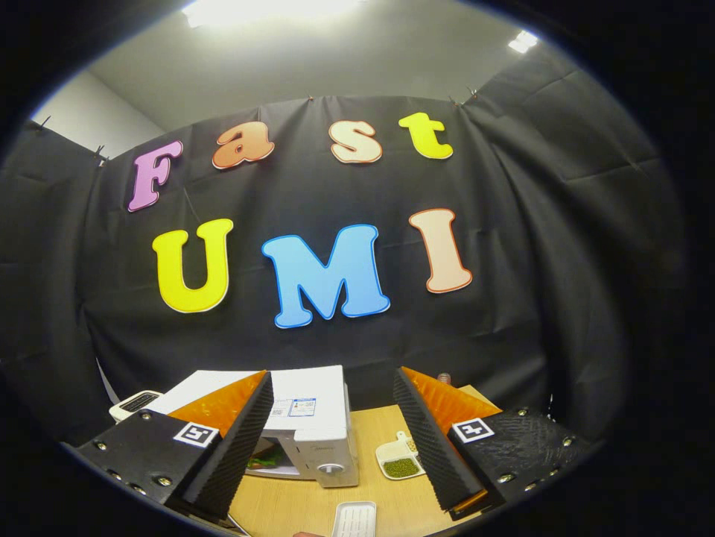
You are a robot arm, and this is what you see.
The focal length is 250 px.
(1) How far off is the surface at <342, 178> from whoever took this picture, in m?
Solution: 0.694 m
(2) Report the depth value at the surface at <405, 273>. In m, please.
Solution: 0.706 m
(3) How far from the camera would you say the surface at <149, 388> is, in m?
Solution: 0.487 m
